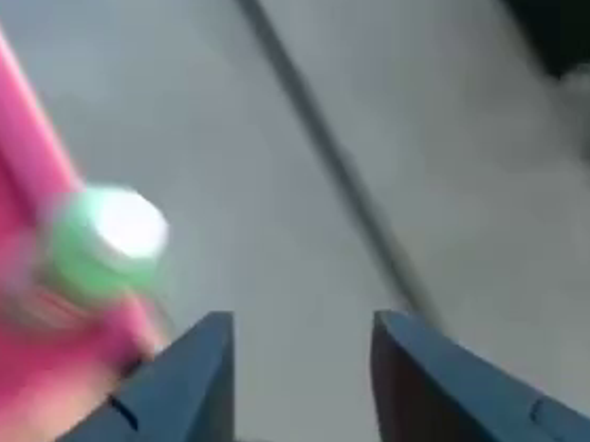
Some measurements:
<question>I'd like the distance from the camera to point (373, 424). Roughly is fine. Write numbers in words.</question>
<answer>One hundred sixty centimetres.</answer>
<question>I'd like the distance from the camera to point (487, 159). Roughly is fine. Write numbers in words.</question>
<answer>Two hundred nineteen centimetres.</answer>
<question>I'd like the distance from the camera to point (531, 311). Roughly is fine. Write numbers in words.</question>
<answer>Two hundred eight centimetres.</answer>
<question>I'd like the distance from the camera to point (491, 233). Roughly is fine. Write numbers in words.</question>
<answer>Two hundred eight centimetres.</answer>
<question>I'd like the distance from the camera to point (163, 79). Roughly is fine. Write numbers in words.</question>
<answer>One hundred fifty-seven centimetres.</answer>
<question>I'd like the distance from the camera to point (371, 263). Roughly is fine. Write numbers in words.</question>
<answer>One hundred seventy-six centimetres.</answer>
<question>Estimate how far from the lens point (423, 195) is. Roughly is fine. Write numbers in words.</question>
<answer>One hundred ninety-seven centimetres.</answer>
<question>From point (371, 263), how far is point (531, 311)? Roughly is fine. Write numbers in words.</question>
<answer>Sixty-two centimetres.</answer>
